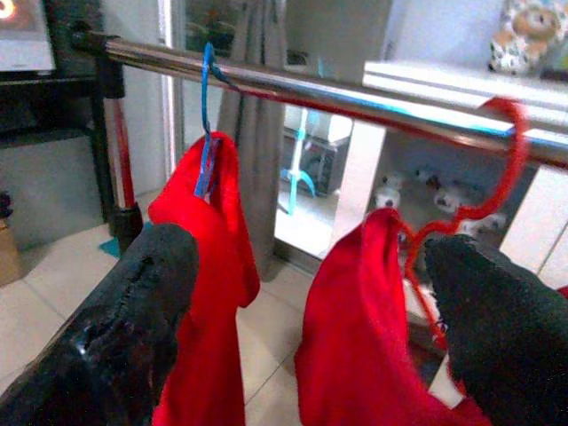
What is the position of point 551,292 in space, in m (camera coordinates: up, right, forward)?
(-0.017, 0.053, 0.070)

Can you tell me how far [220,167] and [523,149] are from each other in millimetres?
287

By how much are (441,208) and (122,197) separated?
63.9cm

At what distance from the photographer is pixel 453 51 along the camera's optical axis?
858mm

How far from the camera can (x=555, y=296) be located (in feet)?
0.224

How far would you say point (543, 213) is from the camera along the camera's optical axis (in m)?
0.524

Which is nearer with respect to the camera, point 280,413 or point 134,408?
point 134,408

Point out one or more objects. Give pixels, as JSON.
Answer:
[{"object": "red hanger", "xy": [507, 184]}]

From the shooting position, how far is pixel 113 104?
0.375m

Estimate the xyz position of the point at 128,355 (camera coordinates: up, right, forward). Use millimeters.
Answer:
(-26, -27, 62)

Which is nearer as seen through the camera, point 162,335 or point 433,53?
point 162,335

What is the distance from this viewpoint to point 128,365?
0.062m

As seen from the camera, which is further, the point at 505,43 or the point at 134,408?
the point at 505,43

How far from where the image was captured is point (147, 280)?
0.072 metres

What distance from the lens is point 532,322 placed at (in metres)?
0.066

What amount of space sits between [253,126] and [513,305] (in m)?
1.011

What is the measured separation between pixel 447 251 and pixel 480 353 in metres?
0.026

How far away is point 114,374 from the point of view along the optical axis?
0.197 ft
